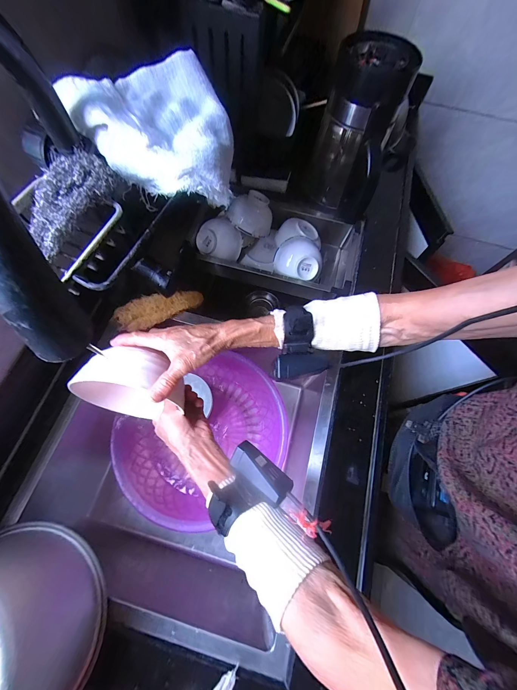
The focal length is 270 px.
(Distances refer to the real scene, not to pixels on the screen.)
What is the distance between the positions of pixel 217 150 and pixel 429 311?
293mm

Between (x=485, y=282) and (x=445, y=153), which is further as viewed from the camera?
(x=445, y=153)

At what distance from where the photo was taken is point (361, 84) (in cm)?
49.0

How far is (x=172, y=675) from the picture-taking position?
347 millimetres

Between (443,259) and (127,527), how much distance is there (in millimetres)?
1608

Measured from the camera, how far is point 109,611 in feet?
1.202

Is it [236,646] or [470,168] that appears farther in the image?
[470,168]

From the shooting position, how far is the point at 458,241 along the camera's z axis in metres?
1.231

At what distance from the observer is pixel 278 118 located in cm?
55.7

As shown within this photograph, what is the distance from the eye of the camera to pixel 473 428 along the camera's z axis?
309 millimetres

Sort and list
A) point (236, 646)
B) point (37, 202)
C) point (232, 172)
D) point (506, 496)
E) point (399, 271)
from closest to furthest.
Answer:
point (506, 496) → point (37, 202) → point (236, 646) → point (232, 172) → point (399, 271)

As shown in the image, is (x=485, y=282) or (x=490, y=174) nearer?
(x=485, y=282)

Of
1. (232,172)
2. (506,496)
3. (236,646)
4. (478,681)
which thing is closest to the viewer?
(478,681)

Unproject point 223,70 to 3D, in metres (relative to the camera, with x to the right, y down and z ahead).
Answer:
(-0.058, -0.459, 0.447)

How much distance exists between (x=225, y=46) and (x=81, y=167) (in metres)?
0.342

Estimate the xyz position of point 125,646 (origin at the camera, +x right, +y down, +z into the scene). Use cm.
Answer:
(-17.8, 40.1, 35.6)

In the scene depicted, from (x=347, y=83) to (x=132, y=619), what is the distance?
3.125 feet

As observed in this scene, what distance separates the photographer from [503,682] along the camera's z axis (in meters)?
0.143

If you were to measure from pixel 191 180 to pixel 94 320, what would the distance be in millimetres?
348

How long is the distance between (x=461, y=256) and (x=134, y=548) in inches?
64.09

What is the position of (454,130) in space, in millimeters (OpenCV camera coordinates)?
(652, -711, 886)

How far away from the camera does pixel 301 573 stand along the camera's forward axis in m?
0.235

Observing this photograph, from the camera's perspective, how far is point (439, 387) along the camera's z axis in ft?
2.677
